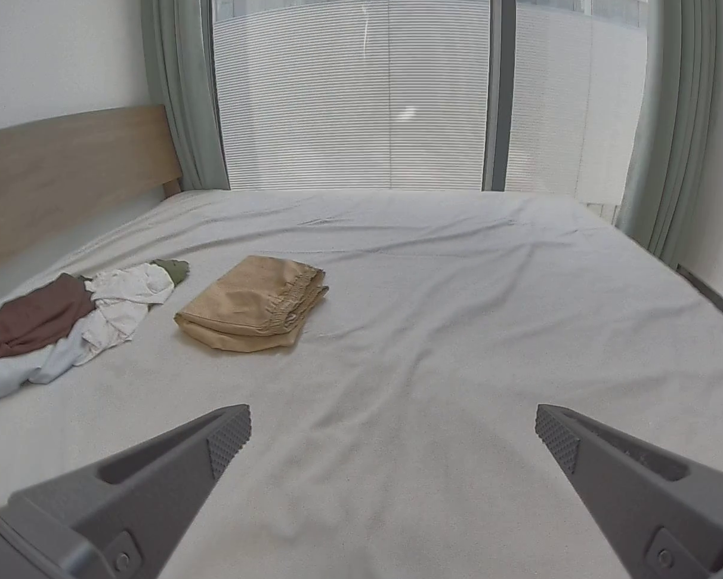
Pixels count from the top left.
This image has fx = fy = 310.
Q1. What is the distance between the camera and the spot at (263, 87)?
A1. 52.2 inches

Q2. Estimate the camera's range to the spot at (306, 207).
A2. 45.3 inches

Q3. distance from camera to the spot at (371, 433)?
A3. 14.3 inches

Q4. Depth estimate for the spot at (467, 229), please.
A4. 34.7 inches

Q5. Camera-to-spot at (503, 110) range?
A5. 43.4 inches

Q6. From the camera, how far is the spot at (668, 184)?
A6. 38.2 inches

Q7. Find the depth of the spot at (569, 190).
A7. 48.7 inches

